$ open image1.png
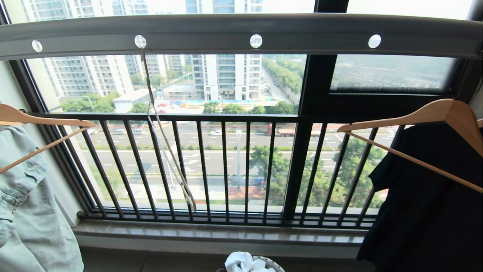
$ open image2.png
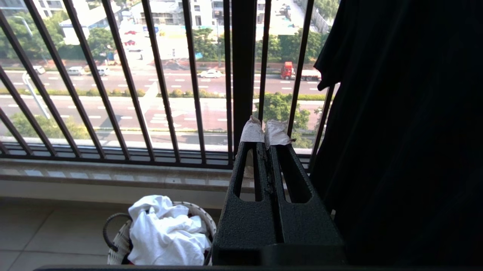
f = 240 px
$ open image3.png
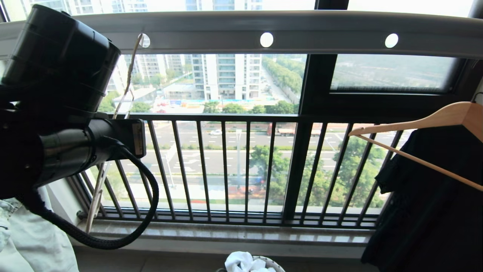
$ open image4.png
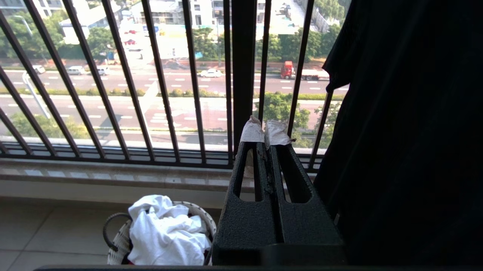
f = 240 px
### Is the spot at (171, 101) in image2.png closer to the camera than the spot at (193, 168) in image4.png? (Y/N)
Y

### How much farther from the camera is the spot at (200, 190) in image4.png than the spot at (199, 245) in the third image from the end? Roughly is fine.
34 centimeters

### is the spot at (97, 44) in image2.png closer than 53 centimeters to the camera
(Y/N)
N

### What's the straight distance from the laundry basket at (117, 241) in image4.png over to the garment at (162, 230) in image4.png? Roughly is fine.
Roughly 21 centimeters

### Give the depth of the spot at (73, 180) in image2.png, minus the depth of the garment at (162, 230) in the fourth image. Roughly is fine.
36 centimeters

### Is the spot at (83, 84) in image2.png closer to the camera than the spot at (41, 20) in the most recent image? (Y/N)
N

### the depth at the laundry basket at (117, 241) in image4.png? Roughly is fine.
Roughly 92 centimeters

